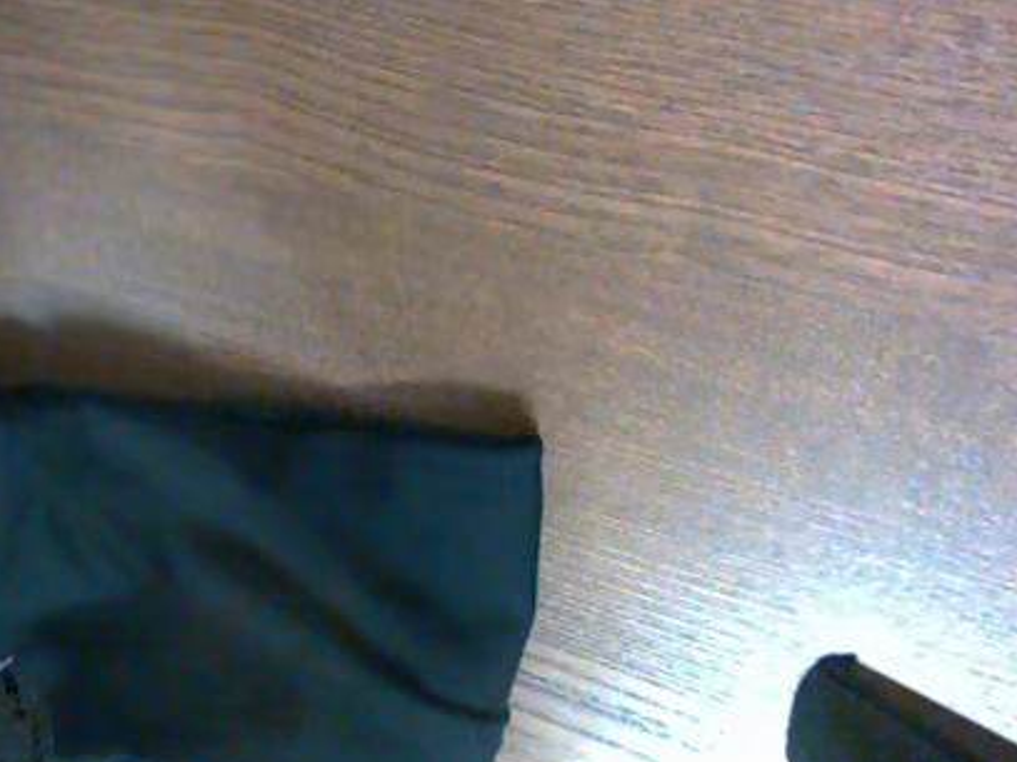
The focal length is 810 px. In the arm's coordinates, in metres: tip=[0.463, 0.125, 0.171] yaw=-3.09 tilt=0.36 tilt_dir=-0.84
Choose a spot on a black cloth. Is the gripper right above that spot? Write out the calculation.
Black cloth: at (246, 570)
Going straight down, the gripper lands at: (540, 429)
Error right in the picture ≈ -0.094 m
Error up in the picture ≈ -0.048 m
Picture right, in the arm's axes = (cos(yaw), sin(yaw)) = (cos(-3.09), sin(-3.09)) = (-0.999, -0.052)
Picture up, in the arm's axes = (-sin(yaw), cos(yaw)) = (0.052, -0.999)
Move = error right × picture right + error up × picture up = -0.094 × (-0.999, -0.052) + (-0.048) × (0.052, -0.999) = (0.091, 0.053) m
Target = tip + move = (0.463, 0.125) + (0.091, 0.053) = (0.554, 0.178) m
Distance to move = √(0.091² + 0.053²) = 0.105 m
Lined up (within 0.02 m)? 0.105 ≥ 0.02, so no
